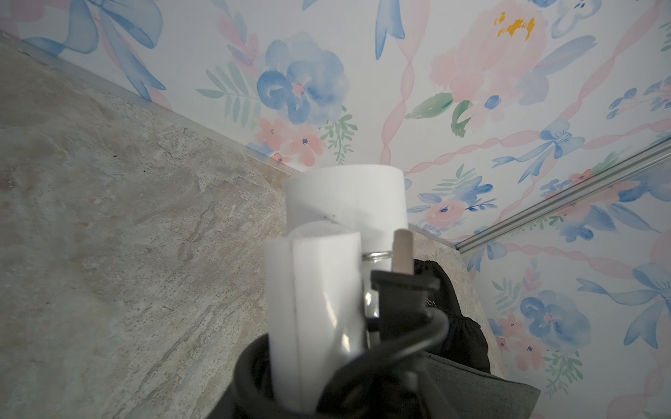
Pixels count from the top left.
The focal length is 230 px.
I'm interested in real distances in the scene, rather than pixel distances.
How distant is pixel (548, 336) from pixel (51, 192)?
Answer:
Approx. 1.057 m.
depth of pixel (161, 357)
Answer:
Approx. 0.237 m.
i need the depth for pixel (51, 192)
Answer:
Approx. 0.247 m.
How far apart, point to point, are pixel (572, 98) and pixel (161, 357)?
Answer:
Approx. 0.785 m.
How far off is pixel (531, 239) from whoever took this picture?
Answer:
Approx. 0.757 m.
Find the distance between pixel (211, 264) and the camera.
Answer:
Approx. 0.310 m.
